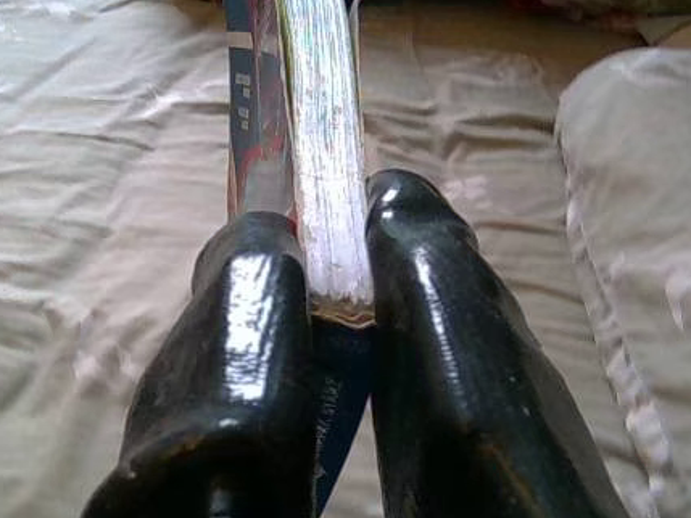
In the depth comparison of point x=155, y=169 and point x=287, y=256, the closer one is point x=287, y=256.
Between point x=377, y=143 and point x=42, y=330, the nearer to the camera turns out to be point x=42, y=330.
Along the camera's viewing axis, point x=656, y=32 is 819 millimeters out.
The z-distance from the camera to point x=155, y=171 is 584 millimeters.
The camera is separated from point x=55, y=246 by 490 millimeters.
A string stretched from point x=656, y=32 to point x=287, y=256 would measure 886 millimeters.
